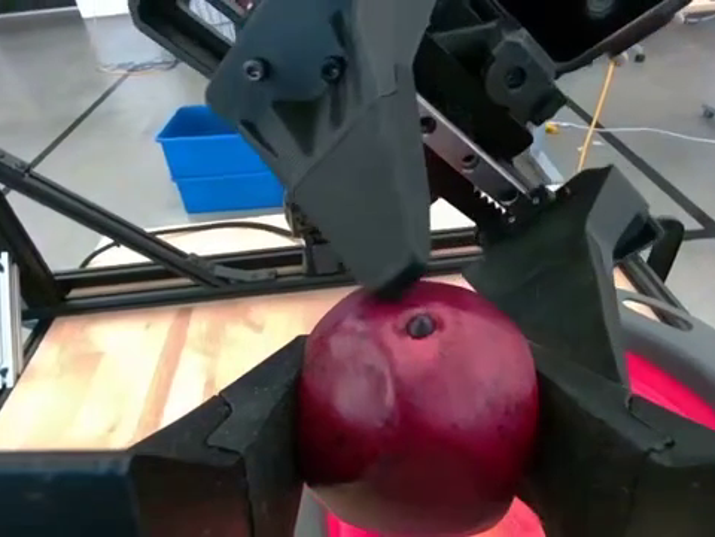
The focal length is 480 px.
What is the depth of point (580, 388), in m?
0.07
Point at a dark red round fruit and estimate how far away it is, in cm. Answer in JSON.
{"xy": [419, 409], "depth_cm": 6.7}
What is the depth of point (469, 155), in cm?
15.4
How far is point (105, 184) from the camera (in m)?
2.62
